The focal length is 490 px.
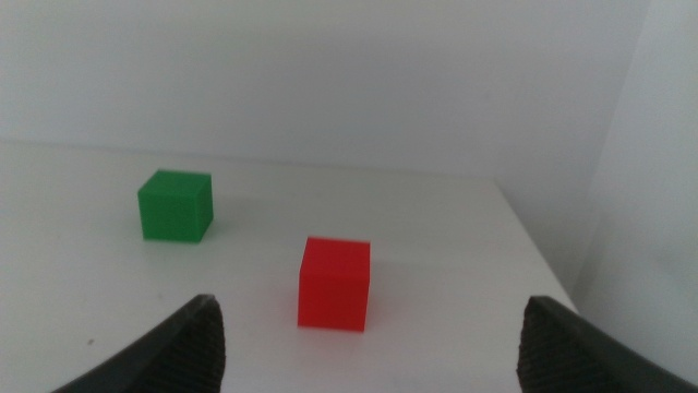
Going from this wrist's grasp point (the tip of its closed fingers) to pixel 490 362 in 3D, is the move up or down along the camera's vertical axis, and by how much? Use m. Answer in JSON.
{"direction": "down", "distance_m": 0.092}

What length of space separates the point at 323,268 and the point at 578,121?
45.1 centimetres

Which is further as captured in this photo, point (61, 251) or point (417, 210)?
point (417, 210)

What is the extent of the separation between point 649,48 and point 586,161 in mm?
158

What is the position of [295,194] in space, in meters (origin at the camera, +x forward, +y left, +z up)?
(0.570, 0.063, 0.001)

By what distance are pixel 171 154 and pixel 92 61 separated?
5.48 inches

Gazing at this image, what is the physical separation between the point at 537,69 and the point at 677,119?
0.165m

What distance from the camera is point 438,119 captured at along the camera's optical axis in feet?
2.089

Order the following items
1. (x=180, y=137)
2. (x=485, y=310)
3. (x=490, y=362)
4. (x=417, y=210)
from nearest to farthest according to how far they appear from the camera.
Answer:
(x=490, y=362) → (x=485, y=310) → (x=417, y=210) → (x=180, y=137)

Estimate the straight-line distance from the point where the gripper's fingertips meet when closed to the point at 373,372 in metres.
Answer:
0.245

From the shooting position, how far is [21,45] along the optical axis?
0.575 metres

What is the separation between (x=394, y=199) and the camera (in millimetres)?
589

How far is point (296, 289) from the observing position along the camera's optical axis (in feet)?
1.371

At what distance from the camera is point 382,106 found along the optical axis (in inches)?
24.70

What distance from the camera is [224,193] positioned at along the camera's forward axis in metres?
0.554

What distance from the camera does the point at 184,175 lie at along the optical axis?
481mm

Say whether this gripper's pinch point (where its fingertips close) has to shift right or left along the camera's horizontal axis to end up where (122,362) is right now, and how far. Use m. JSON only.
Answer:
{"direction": "left", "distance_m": 0.044}

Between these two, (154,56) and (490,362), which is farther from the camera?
(154,56)

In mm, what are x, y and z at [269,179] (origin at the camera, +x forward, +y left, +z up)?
(598, 96, 19)

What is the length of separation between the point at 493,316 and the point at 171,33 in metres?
0.466

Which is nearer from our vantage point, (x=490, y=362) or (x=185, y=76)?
(x=490, y=362)

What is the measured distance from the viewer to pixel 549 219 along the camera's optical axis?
71.0 centimetres

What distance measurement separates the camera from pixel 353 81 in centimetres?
61.2

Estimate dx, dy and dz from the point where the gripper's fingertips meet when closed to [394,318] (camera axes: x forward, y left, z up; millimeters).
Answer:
(279, -30, -67)

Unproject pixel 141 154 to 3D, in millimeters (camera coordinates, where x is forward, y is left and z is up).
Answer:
(620, 260, 51)

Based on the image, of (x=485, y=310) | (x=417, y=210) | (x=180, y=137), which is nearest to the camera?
(x=485, y=310)

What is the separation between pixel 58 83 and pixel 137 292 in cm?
34.7
